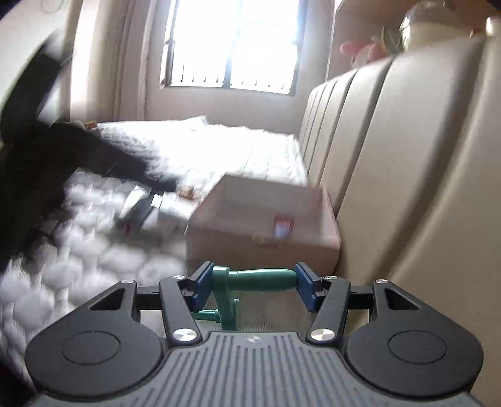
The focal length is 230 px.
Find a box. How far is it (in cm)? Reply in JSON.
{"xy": [219, 237], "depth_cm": 29.5}
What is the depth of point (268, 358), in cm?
4.7
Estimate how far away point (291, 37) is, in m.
1.813
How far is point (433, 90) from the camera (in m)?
0.130
